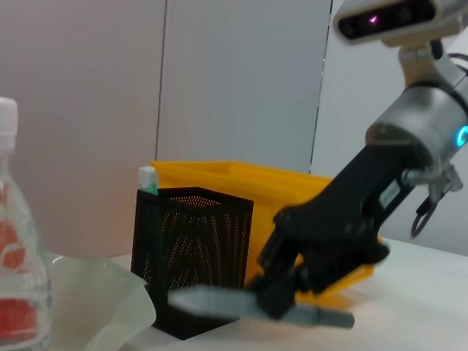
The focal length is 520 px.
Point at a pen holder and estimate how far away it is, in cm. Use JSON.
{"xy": [191, 241], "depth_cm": 41.1}
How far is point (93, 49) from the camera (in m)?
0.549
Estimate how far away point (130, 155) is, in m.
0.616
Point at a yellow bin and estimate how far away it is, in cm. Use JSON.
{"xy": [273, 189], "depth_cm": 47.4}
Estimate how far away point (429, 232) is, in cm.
94.7
